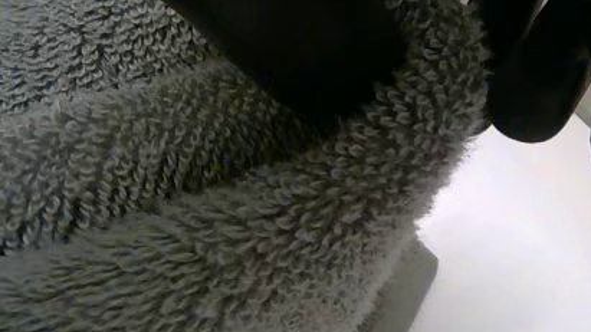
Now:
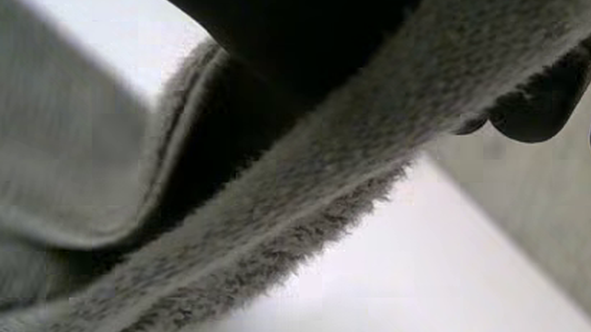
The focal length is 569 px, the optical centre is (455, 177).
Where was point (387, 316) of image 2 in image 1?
[556, 322]
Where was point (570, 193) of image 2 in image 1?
out of view
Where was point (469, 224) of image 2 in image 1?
out of view
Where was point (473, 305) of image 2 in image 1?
out of view
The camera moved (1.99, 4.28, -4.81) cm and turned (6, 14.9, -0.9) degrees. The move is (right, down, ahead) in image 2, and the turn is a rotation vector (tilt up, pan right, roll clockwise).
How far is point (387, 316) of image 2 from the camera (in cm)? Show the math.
Same point in image 1: (556, 322)
Lens distortion: small
With the camera's turn undone = (556, 322) rotated by (-6, -14.9, 0.9) degrees = (405, 386)
Parallax in y = 386 - 316 = 70 px
Pixels from centre = 386 - 177 = 209 px
Depth = (focal length · move down - pixels from centre · move ahead) / parallax = (569 · 4.28 - 209 · (-4.81)) / 70 = (2435.32 - (-1005.29)) / 70 = 3440.61 / 70 = 49.2 cm
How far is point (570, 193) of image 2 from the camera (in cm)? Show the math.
Same point in image 1: out of view, so can't triangulate
Depth by eye ≈ 68.5 cm
